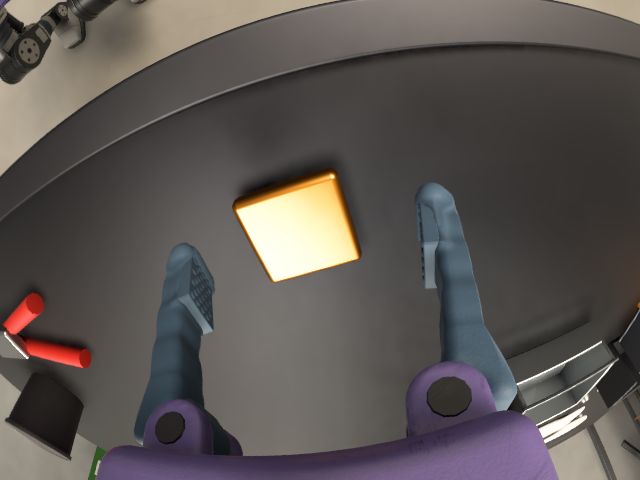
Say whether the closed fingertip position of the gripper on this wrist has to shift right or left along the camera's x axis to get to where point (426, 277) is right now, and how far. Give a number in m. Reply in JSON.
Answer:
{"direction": "right", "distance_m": 0.045}

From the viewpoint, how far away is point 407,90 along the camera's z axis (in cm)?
15.4

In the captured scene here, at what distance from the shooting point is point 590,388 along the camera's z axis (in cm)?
29.9

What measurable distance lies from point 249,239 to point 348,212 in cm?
6.6

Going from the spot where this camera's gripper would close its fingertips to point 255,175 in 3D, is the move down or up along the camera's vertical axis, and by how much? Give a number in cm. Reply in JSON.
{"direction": "up", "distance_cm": 4.0}

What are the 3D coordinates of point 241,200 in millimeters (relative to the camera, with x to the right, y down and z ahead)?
(-48, -24, 178)

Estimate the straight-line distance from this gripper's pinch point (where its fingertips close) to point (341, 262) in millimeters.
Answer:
74

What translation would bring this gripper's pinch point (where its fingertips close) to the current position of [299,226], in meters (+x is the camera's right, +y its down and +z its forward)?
(-0.006, -0.008, 0.051)

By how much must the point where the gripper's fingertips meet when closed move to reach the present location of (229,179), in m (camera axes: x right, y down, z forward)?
(-0.051, -0.038, 0.045)

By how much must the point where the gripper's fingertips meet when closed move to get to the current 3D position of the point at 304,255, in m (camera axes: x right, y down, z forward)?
(-0.004, 0.011, 0.064)

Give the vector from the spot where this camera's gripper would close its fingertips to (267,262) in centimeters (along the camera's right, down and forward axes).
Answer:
(-3.0, 1.6, 6.6)

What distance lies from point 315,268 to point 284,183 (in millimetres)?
64

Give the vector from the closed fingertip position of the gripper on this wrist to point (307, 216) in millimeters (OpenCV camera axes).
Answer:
(-1, -14, 47)

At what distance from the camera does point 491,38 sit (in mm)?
125

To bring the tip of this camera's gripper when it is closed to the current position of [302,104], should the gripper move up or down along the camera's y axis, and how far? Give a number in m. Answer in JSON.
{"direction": "up", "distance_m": 0.077}

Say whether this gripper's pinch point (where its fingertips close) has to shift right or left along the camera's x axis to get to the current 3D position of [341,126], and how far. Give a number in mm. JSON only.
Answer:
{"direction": "right", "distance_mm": 19}

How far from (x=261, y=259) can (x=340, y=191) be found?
71 mm

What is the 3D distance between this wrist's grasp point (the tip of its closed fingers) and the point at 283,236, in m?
0.057

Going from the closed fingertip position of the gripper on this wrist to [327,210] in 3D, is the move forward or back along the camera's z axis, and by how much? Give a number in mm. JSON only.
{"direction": "forward", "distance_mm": 46}

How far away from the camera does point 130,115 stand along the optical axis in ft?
0.465
